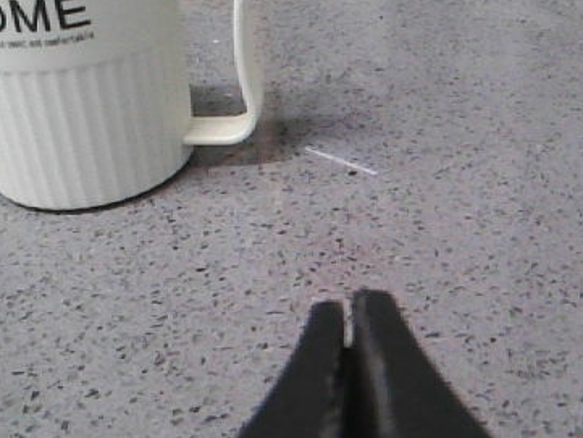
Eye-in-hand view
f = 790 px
<question>How far would I have to move to get from pixel (x=220, y=336) to pixel (x=411, y=47) in a straight line? Measure in centimetres. Answer in JSON.</question>
<answer>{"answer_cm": 21.6}</answer>
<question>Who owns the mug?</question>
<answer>Can't tell from the photo.</answer>
<question>Which has the larger distance to the camera, pixel (x=42, y=322) or pixel (x=57, y=191)? Answer in JSON.</question>
<answer>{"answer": "pixel (x=57, y=191)"}</answer>
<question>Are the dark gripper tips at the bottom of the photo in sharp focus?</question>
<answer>No, they look blurry.</answer>
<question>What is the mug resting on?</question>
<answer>A speckled, greyish surface.</answer>
